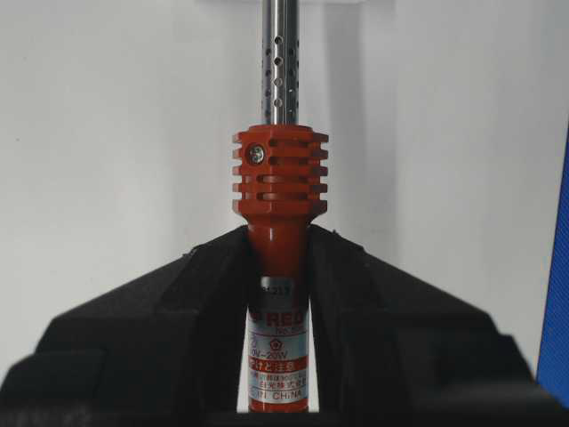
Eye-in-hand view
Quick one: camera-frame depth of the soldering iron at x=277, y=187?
5.7in.

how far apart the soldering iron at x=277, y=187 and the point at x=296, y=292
1.1in.

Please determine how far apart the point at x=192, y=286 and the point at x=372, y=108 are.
5.0in.

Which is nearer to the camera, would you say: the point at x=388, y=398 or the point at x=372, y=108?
The point at x=388, y=398.

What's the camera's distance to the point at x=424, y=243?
8.7in.

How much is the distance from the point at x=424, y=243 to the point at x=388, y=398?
6.2in.

